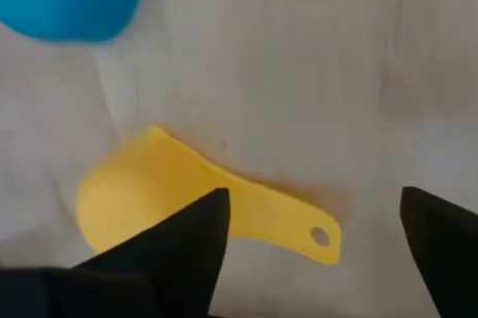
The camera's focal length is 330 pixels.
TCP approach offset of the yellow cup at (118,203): 3.1 centimetres
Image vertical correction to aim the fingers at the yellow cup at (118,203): Down
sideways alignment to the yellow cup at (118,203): 8.2 centimetres to the left
